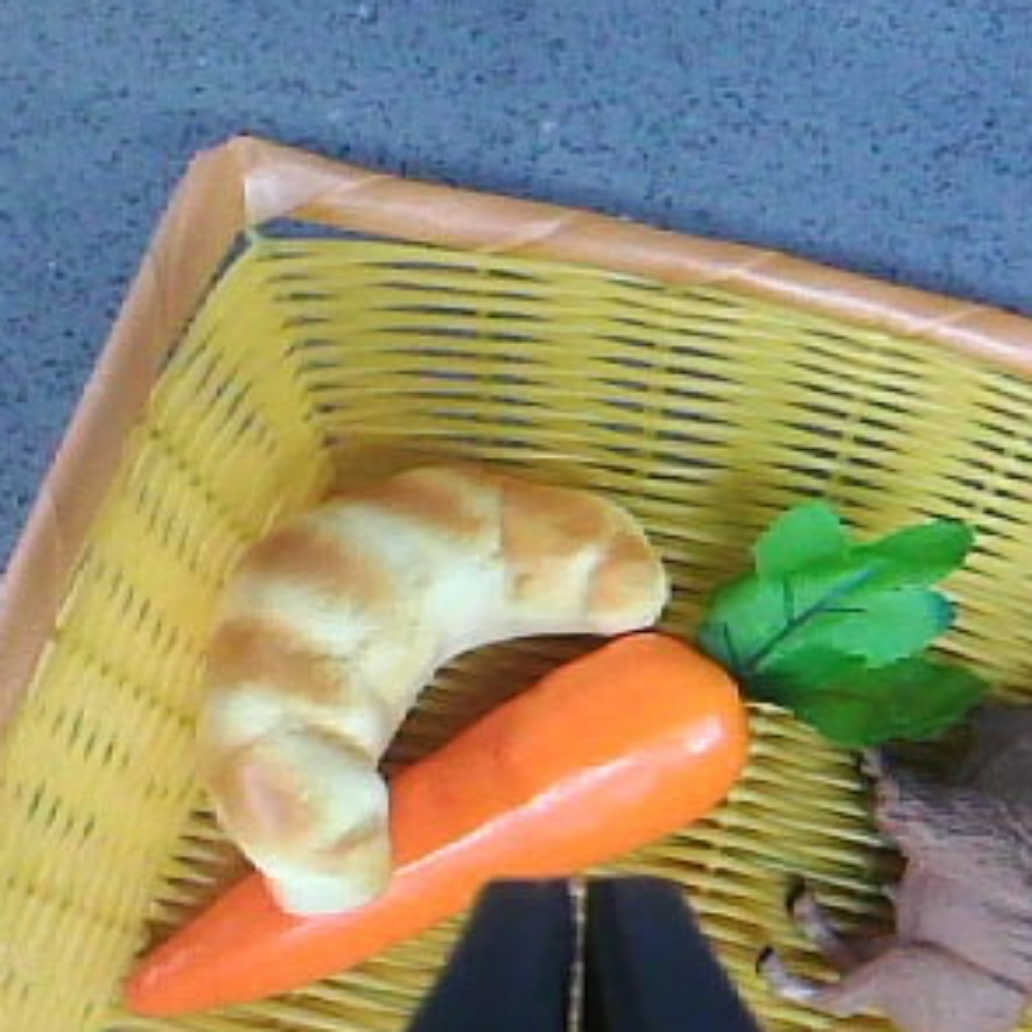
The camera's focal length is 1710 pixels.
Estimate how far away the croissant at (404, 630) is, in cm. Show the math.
Actual size ≈ 9.7 cm
Edge pixels: (218, 815), (549, 488)
Size in the image = √((549 − 218)² + (815 − 488)²) = 465 px
Depth = focal length × actual size ÷ size in the image = 1710 × 9.7 ÷ 465 = 35.7 cm
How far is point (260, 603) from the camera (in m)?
0.340
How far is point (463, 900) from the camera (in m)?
0.350
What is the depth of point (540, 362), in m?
0.378
